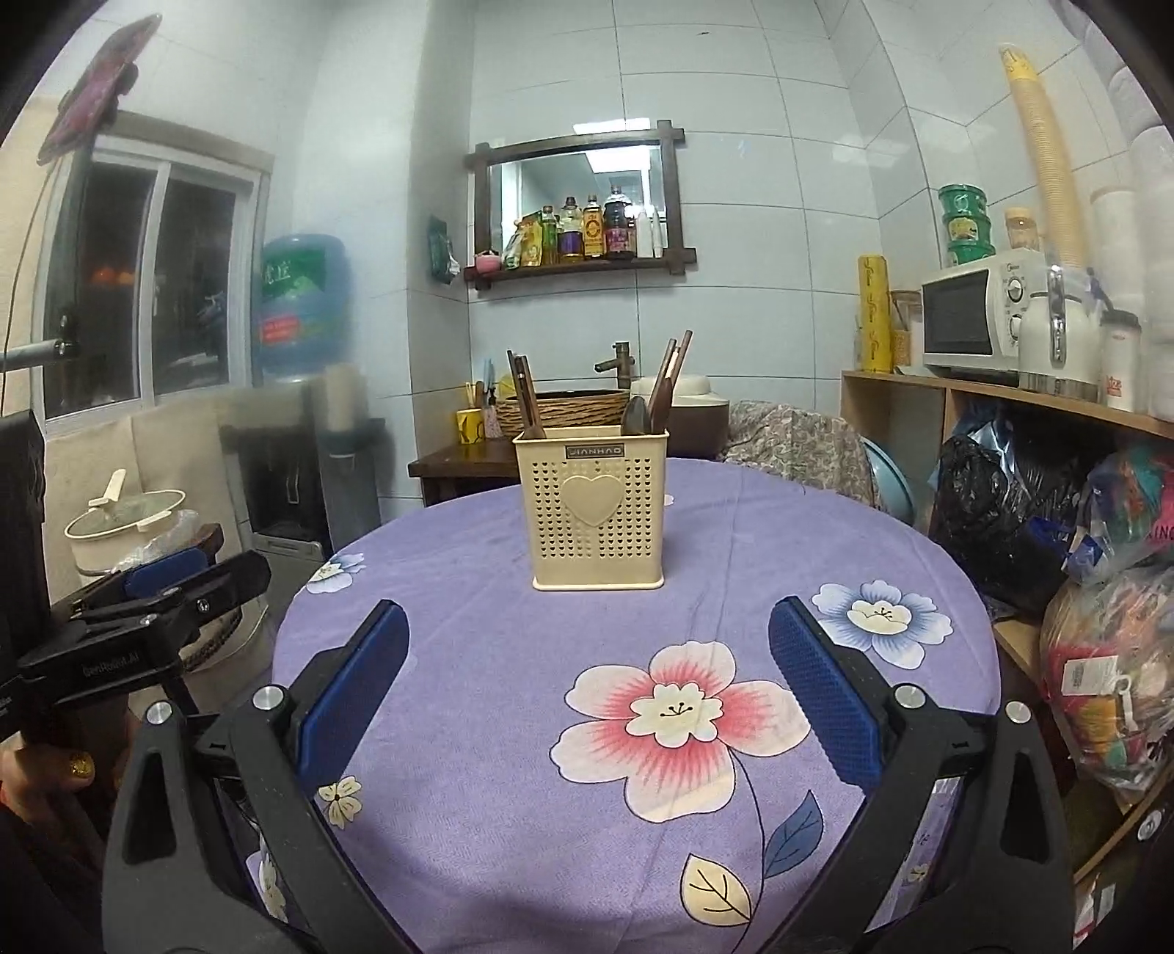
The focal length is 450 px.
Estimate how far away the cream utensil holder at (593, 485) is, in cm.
42.7
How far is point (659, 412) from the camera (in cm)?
40.9
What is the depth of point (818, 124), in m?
1.107
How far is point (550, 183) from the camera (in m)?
1.347
